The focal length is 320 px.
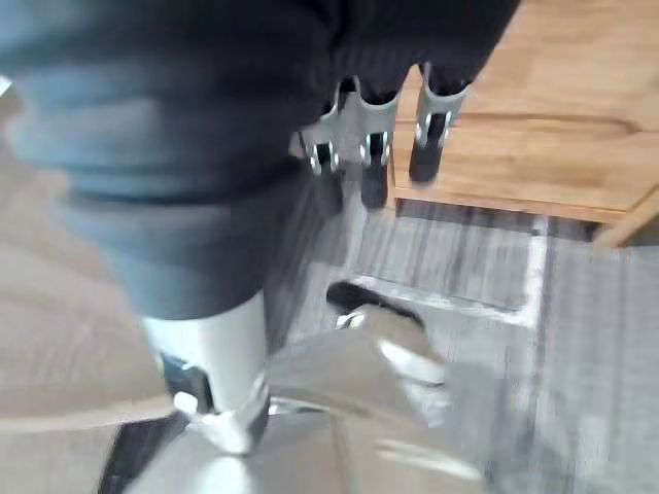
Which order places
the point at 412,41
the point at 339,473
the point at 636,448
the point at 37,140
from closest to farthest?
the point at 37,140, the point at 412,41, the point at 339,473, the point at 636,448

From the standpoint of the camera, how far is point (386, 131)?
0.453 feet

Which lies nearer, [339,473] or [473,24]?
[473,24]

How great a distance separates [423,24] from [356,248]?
2.257ft

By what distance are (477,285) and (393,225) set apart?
0.21 meters

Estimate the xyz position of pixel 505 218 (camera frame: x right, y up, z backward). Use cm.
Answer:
(40.3, 9.3, -68.8)

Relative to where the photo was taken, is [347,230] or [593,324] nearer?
[593,324]

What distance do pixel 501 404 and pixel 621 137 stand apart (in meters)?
0.44

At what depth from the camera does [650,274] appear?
0.59m

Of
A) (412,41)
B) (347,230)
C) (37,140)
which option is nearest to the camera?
(37,140)

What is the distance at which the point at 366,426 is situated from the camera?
0.16m

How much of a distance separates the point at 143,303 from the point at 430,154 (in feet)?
0.43

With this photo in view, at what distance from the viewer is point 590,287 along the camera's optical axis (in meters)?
0.60

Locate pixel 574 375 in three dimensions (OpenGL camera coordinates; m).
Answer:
(0.449, -0.194, -0.562)

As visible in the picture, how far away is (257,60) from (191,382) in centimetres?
6.1

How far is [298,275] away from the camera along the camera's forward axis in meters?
0.76

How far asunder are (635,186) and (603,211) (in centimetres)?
8.0

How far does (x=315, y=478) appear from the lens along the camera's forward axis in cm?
13.6

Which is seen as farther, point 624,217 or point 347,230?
point 347,230

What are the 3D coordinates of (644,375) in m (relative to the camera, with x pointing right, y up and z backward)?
(0.554, -0.189, -0.538)

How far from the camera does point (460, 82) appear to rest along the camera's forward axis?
0.337ft

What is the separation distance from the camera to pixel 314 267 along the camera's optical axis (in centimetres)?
75.9

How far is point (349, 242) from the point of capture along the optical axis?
2.493ft
